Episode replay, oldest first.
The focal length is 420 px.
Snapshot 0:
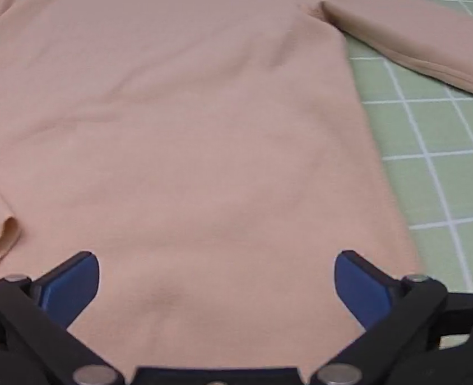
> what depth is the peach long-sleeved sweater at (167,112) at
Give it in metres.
Around 0.259 m.
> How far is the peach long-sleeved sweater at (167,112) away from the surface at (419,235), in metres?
Around 0.167 m.
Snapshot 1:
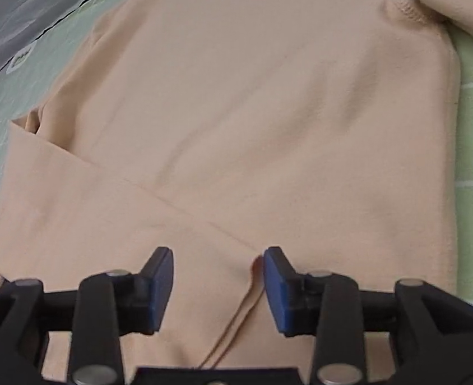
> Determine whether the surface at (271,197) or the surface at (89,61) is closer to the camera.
The surface at (271,197).
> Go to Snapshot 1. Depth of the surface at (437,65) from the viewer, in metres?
Around 0.152 m.
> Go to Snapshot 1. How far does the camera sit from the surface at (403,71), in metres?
Around 0.164 m.
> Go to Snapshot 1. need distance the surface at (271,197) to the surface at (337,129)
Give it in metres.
Around 0.044 m.
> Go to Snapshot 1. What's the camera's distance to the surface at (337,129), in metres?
Around 0.187 m.
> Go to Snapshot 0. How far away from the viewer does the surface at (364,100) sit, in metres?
Around 0.261 m.
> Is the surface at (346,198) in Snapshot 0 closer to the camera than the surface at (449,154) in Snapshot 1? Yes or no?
No.
